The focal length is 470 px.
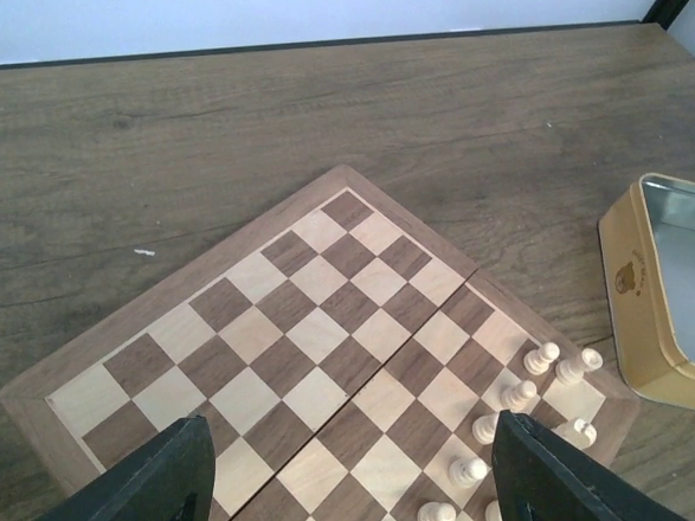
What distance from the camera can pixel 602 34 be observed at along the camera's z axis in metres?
0.63

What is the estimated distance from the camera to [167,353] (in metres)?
0.28

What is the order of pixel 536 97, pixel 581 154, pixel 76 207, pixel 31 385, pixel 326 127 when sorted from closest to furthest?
pixel 31 385 → pixel 76 207 → pixel 326 127 → pixel 581 154 → pixel 536 97

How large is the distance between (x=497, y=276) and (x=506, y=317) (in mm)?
60

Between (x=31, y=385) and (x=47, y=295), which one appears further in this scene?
(x=47, y=295)

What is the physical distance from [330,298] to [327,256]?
0.04 m

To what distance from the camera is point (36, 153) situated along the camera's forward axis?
0.39m

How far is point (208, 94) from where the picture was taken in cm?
45.8

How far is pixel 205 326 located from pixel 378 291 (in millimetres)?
119

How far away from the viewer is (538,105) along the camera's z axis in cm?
52.1

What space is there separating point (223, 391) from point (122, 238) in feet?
0.51

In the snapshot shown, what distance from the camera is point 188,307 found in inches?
11.88

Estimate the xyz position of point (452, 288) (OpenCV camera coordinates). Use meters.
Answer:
(0.077, 0.020, 0.337)

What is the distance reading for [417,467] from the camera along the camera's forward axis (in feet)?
0.87

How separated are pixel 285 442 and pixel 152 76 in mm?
381

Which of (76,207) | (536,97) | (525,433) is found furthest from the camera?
(536,97)

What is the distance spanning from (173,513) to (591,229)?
1.439 feet

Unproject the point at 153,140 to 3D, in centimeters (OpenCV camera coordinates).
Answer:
(-17.2, -10.6, 41.4)

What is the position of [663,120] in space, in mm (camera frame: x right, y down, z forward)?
(370, -164, 539)

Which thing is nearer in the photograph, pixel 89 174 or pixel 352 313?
pixel 352 313

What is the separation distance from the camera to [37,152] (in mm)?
388

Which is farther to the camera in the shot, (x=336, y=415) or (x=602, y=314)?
(x=602, y=314)

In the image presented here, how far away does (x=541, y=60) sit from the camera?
0.57 meters
